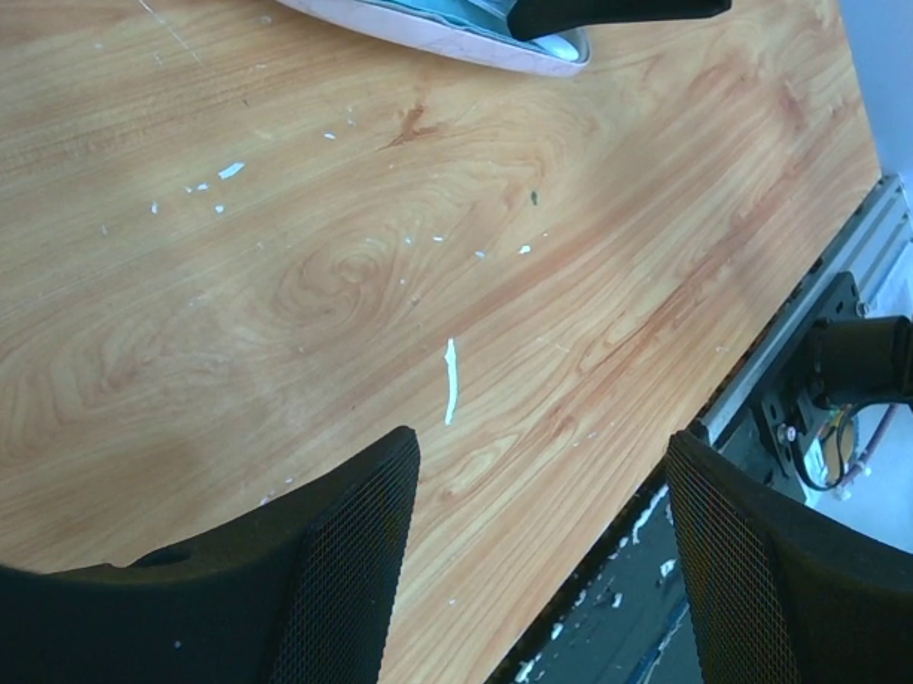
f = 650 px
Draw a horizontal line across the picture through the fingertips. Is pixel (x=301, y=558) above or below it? below
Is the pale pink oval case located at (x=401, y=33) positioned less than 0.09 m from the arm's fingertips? no
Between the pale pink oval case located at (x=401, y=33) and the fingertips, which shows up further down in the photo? the fingertips
